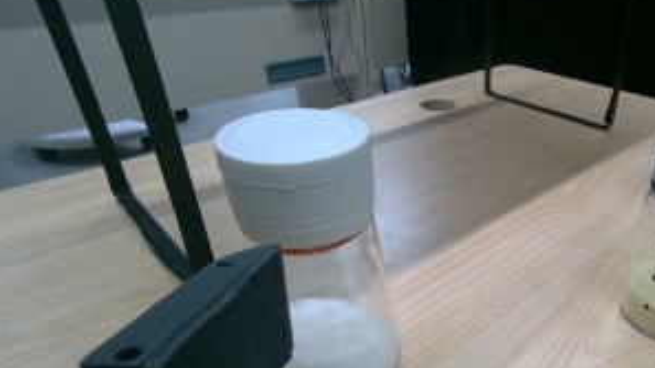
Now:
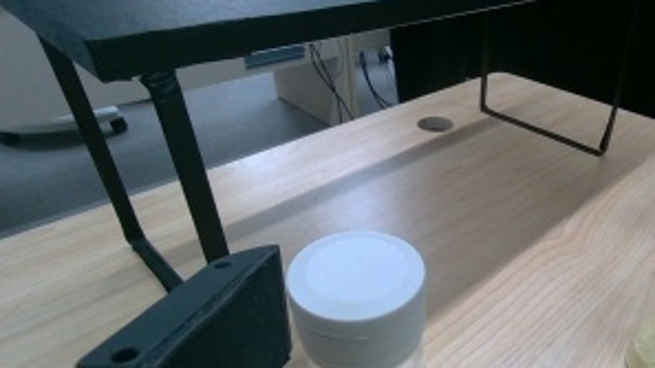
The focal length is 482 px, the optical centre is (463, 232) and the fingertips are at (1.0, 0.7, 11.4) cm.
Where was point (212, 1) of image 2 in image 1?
out of view
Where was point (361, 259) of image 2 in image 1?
[298, 121]
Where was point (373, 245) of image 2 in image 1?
[315, 112]
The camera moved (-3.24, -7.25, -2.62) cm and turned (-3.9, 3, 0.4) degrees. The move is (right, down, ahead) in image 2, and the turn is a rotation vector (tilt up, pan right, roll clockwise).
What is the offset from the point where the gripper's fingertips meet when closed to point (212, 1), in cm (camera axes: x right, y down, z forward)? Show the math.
In image 1: out of view, so can't triangulate
Depth by eye ≈ 27.0 cm
Right of the camera ≈ -14.2 cm
Down from the camera ≈ -13.1 cm
Offset = (right, down, depth) - fingertips = (-14.2, -13.1, 27.0) - (1.0, 0.7, 11.4) = (-15.2, -13.8, 15.6) cm
Between the fingers? no
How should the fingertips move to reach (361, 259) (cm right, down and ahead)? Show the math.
In image 1: (298, 121)
Lens distortion: small
With the camera's turn undone = (298, 121) rotated by (3.9, -3, -0.4) degrees = (265, 85)
Disparity in y = 85 - 259 = -174 px
Pixels from centre = 85 - 232 = -147 px
Depth = (focal length * move down - pixels from centre * move ahead) / disparity = (482 * (-7.25) - (-147) * (-2.62)) / (-174) = (-3494.5 - 385.14) / (-174) = -3879.64 / (-174) = 22.3 cm
Right of the camera = (x - centre x) * depth / focal length = (361 - 463) * 22.3 / 482 = -4.7 cm
Down from the camera = (y - centre y) * depth / focal length = (259 - 232) * 22.3 / 482 = 1.2 cm
Offset = (right, down, depth) - fingertips = (-4.7, 1.2, 22.3) - (1.0, 0.7, 11.4) = (-5.7, 0.5, 10.9) cm
Between the fingers? no
